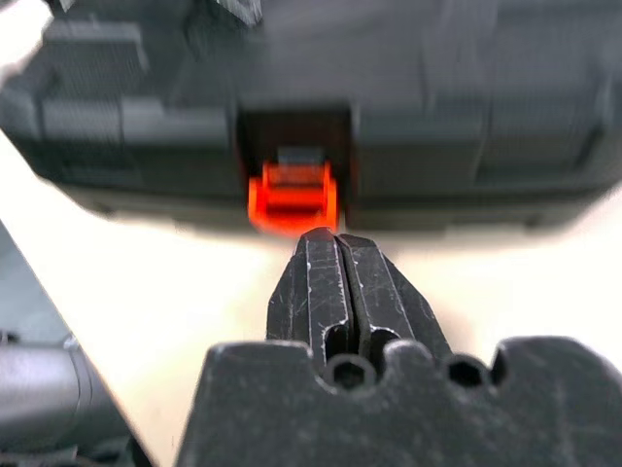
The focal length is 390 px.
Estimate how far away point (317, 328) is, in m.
0.061
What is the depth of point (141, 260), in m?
0.168
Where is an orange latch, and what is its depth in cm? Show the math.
Pixel: (293, 198)
Opposite edges: (249, 198), (336, 200)
Size in pixels = sqrt((336 - 249)^2 + (200 - 198)^2) = 87 px
True size ≈ 2.9 cm
Depth = focal length * true size / size in pixels = 390 * 2.9 / 87 = 13.0 cm
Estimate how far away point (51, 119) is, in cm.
13.2
